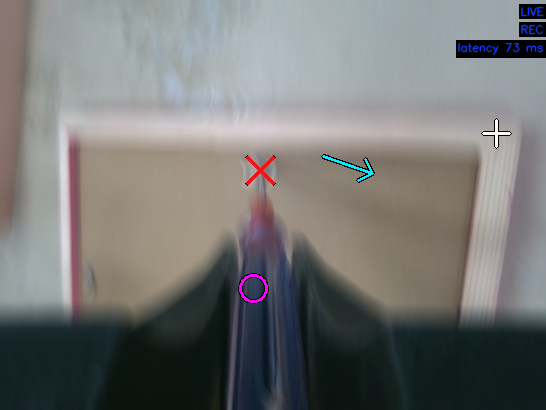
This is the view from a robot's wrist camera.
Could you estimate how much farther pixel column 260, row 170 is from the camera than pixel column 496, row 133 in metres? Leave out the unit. 0.064
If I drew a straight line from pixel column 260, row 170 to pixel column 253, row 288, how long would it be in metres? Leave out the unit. 0.125
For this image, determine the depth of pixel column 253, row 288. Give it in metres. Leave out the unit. 0.118
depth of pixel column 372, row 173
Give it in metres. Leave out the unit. 0.206
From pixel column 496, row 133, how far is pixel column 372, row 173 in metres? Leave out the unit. 0.062
